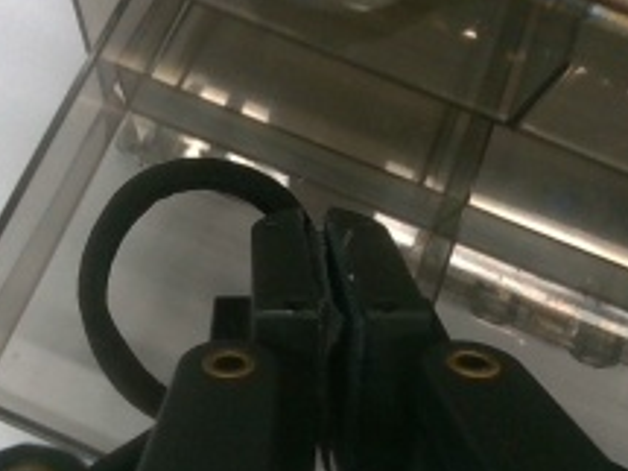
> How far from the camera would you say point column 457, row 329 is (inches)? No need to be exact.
7 inches.
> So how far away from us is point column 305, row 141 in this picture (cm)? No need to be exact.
18 centimetres.
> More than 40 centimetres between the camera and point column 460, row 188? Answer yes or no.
No.
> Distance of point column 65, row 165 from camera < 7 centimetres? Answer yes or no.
No.
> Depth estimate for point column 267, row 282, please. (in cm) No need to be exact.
9 centimetres.
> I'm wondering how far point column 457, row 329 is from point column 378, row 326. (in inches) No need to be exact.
4 inches.
